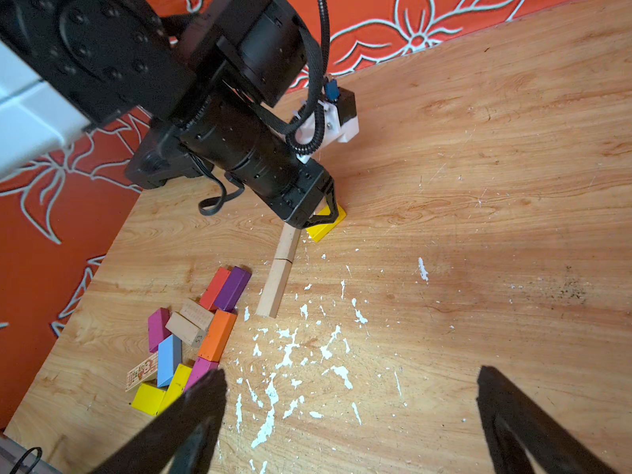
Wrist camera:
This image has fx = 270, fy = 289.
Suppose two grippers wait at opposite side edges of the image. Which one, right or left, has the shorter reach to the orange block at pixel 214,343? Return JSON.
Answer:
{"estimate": "left"}
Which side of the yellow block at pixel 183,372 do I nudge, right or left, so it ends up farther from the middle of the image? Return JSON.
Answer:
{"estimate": "right"}
